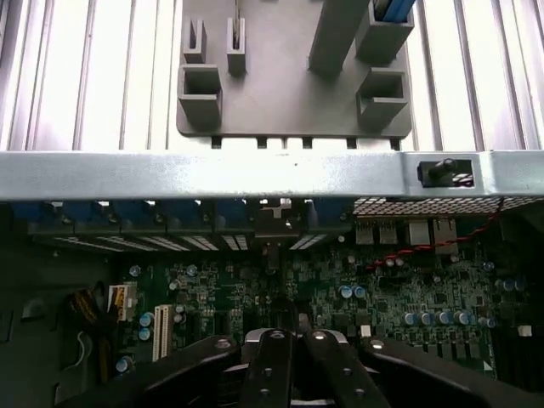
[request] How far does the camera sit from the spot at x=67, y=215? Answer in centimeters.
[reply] 14.2 cm
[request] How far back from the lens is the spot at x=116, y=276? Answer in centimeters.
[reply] 24.6 cm
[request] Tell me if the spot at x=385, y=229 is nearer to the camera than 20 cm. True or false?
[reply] false
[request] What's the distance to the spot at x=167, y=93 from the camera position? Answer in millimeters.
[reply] 300 mm
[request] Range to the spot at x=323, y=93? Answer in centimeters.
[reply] 30.2 cm
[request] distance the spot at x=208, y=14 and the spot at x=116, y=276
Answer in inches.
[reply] 9.8 in
